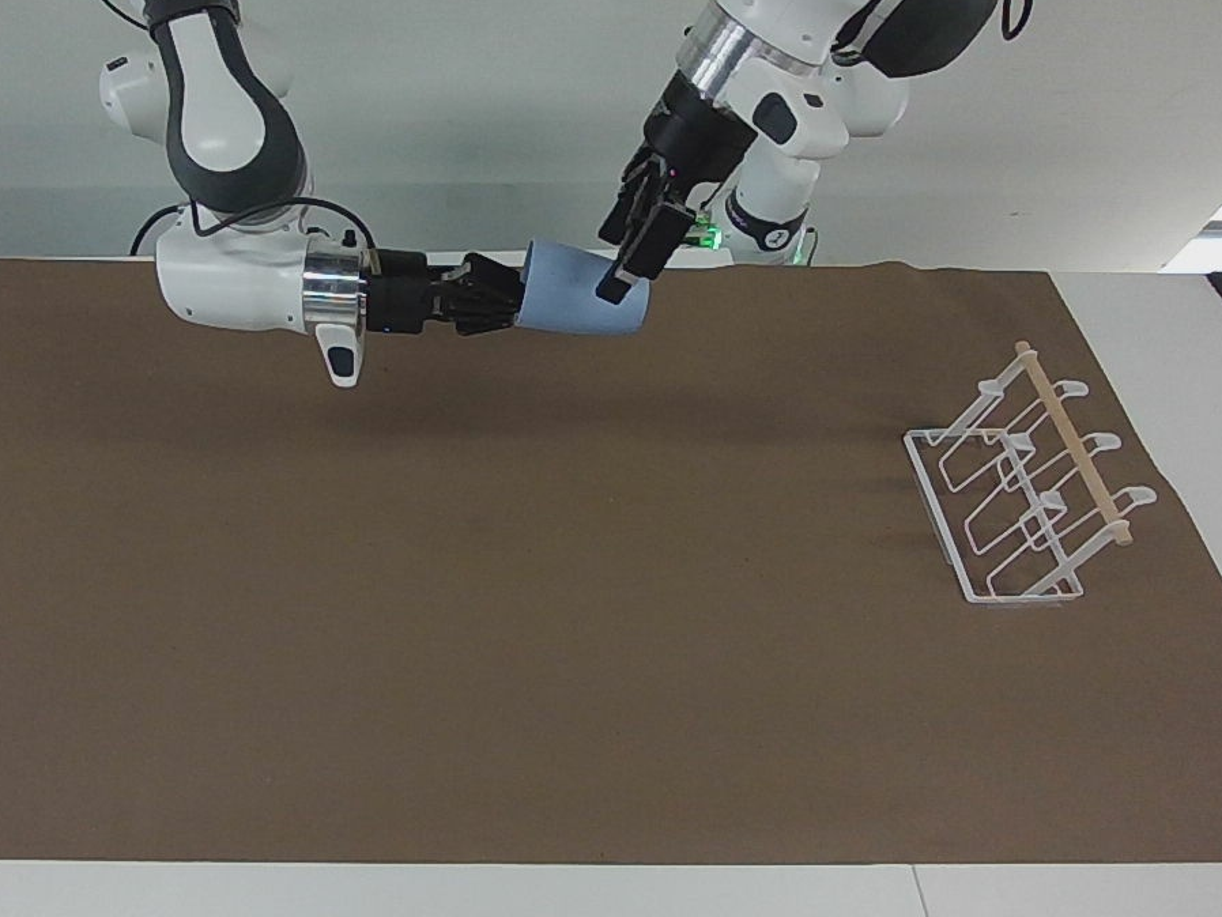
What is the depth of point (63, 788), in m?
0.813
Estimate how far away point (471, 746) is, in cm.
84.3
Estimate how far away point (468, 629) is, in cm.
91.7
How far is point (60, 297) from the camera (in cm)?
118.9
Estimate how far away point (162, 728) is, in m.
0.849
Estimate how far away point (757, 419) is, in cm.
108.4
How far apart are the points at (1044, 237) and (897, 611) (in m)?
1.621
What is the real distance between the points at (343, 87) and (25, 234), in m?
0.861
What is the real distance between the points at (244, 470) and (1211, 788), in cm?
108.7
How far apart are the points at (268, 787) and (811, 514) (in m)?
0.673
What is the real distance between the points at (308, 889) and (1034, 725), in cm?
74.5
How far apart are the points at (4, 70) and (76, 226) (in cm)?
39.4
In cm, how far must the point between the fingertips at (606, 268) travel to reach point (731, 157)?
14.4
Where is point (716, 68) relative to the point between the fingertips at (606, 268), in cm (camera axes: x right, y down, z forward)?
5.2, -10.4, -14.9
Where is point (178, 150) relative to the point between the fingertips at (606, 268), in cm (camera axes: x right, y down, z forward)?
-33.2, -7.6, -7.2
